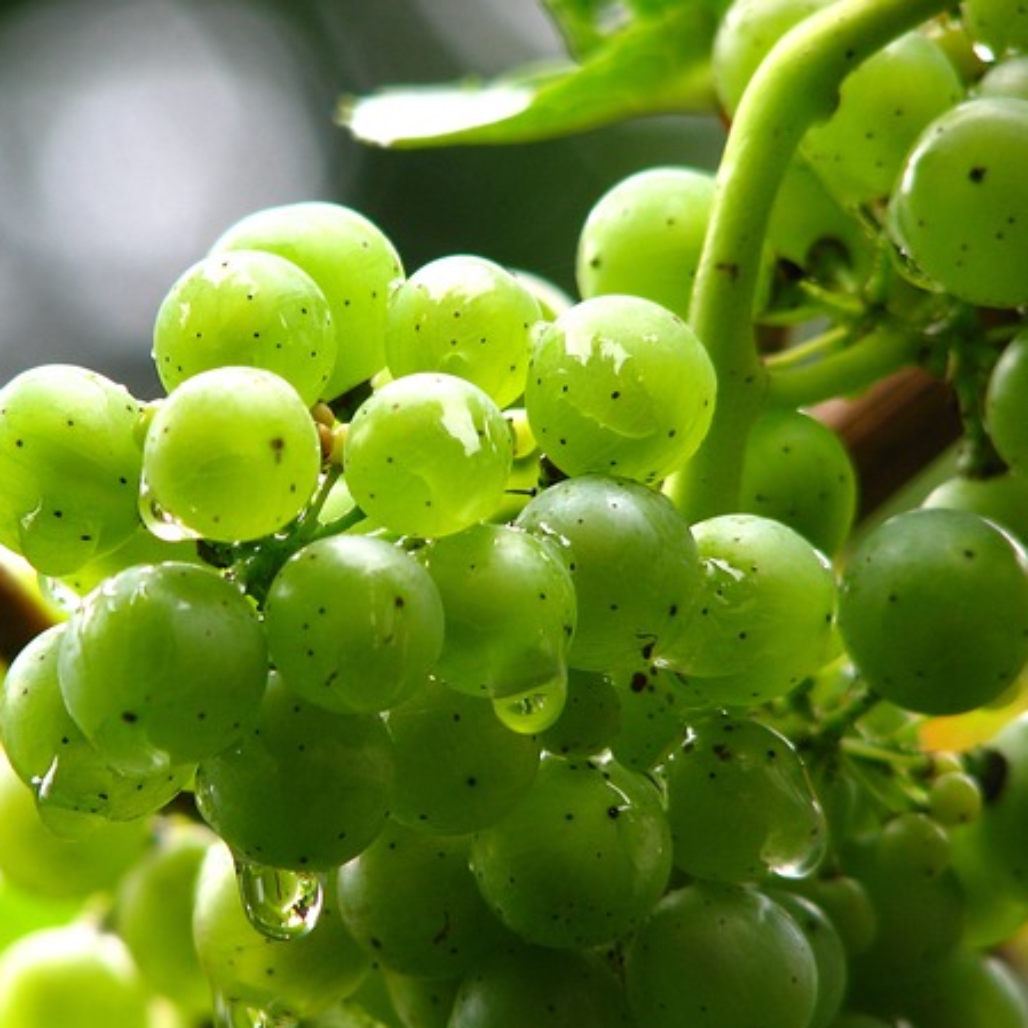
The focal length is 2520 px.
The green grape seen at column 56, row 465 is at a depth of 188 millimetres.
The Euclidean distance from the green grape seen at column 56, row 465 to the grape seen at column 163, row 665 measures 20 millimetres.
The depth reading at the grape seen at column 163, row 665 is 177 millimetres.
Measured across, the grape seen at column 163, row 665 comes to 15 millimetres.
